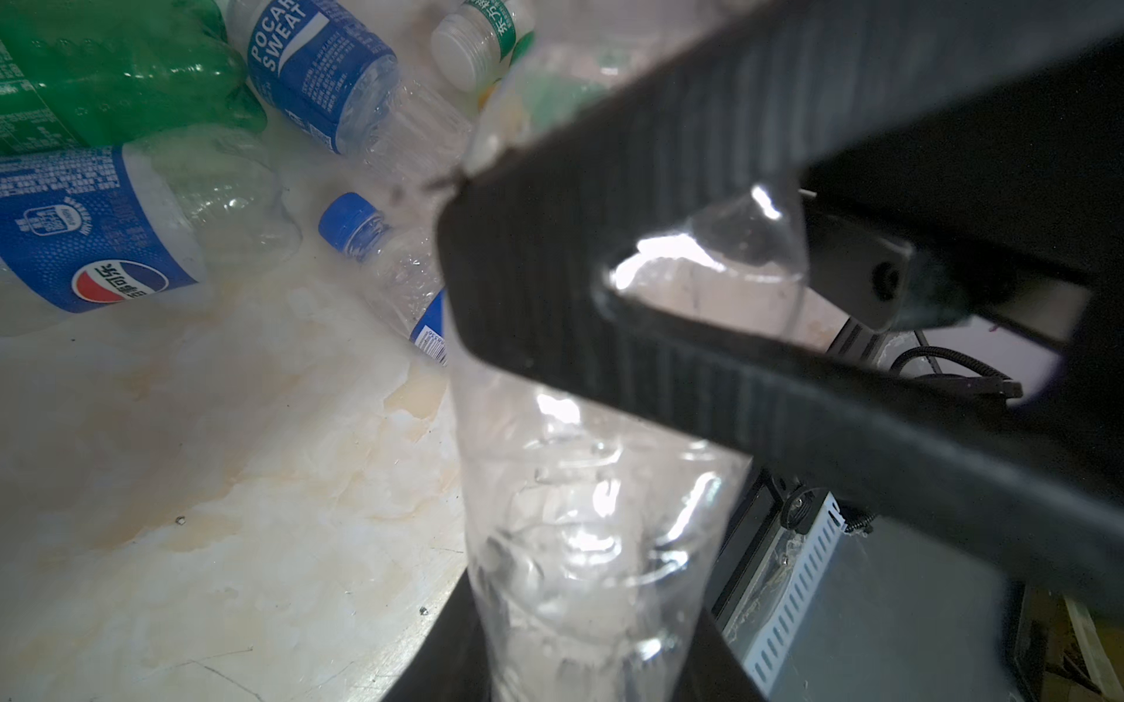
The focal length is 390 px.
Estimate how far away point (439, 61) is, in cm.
27.8
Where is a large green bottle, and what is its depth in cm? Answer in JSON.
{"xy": [115, 71], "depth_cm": 15.9}
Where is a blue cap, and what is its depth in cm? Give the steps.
Location: (345, 230)
Edge pixels: (334, 248), (368, 202)
Apparent size = √((368 − 334)² + (248 − 202)²) = 57 px
Actual size ≈ 2.9 cm
Distance from the camera = focal length × actual size ÷ apparent size = 390 × 2.9 ÷ 57 = 19.8 cm
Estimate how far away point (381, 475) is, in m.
0.22
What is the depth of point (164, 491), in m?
0.18
